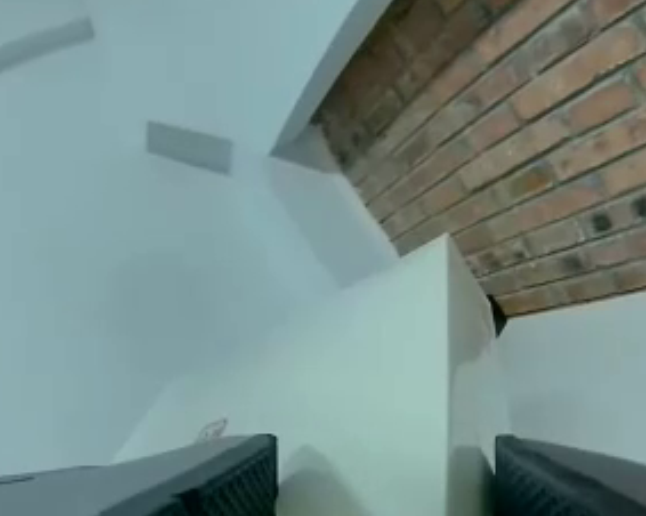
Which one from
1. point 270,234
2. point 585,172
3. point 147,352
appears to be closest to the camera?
point 585,172

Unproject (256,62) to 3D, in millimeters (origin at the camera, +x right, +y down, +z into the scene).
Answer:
(-157, -437, 718)

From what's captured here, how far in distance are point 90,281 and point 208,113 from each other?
0.521m

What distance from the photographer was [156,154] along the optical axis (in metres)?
0.925

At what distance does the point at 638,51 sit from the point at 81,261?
3.828 feet

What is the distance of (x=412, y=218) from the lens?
2.751 ft

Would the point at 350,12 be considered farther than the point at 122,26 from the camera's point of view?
No

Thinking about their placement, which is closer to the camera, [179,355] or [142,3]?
[179,355]

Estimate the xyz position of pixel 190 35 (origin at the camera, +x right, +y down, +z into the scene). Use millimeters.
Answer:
(-376, -606, 838)

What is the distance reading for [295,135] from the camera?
90.1 centimetres

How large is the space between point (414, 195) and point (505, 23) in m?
0.426

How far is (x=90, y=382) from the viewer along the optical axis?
0.677 meters

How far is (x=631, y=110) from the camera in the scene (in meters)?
0.371

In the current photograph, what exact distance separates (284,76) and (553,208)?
60.4 cm

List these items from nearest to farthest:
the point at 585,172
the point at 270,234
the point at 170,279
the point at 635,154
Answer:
the point at 635,154, the point at 585,172, the point at 170,279, the point at 270,234

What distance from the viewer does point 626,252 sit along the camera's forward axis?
0.466 m

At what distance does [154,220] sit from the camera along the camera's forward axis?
34.31 inches

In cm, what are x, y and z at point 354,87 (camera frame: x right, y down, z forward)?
(6.9, -40.7, 77.0)

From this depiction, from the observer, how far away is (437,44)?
56.6cm

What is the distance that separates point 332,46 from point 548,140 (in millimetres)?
423

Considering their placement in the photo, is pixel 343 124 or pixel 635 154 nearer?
pixel 635 154

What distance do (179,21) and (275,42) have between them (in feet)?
1.411

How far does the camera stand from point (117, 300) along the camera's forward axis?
77.8 centimetres
